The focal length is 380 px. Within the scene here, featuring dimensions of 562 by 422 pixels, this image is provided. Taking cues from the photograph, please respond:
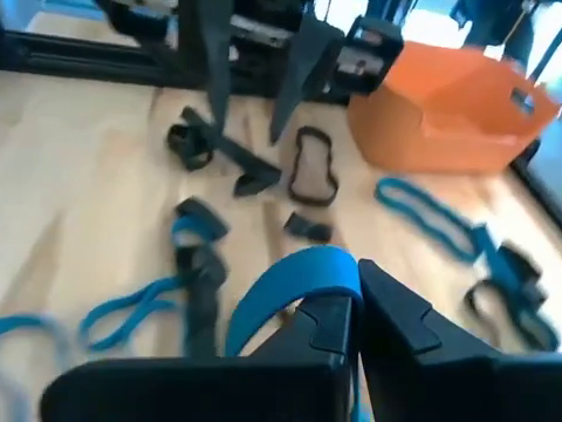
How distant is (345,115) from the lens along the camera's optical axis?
1.963ft

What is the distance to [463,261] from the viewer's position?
420 mm

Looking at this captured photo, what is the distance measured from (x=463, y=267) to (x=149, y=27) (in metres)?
0.38

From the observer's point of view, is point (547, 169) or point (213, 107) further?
point (547, 169)

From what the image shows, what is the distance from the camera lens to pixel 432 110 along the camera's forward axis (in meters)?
0.63

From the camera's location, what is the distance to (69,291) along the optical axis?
12.89 inches

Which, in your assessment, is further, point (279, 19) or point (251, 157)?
point (251, 157)

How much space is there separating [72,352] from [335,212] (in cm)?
28.1

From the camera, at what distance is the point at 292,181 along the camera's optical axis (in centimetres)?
46.2

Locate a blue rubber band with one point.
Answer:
(288, 291)

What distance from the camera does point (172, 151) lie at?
46.7 cm

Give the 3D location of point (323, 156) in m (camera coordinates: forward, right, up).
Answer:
(0.514, 0.059, 0.074)

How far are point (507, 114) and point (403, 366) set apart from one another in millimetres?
633

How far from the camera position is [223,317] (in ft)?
1.08

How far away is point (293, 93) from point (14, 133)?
37.6 cm

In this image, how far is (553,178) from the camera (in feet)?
7.27

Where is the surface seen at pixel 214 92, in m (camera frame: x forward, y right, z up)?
(0.206, -0.034, 0.063)

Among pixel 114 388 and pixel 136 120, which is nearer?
pixel 114 388
